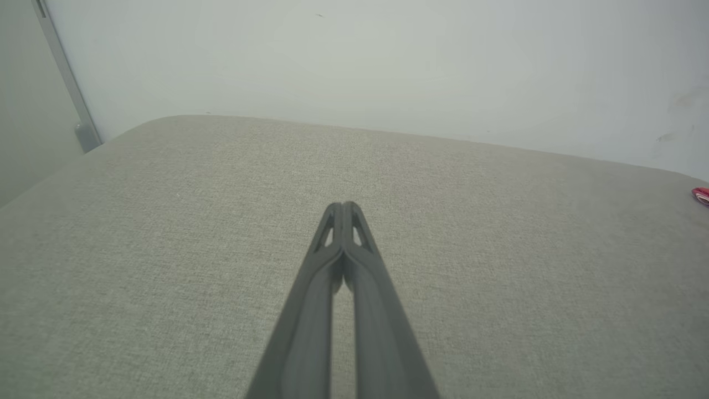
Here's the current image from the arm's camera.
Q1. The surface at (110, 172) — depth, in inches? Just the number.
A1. 12.5

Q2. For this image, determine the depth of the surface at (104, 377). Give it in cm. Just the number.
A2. 15.5

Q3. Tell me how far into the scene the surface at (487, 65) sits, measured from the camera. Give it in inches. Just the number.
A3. 22.4

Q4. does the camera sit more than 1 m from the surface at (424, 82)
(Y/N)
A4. N

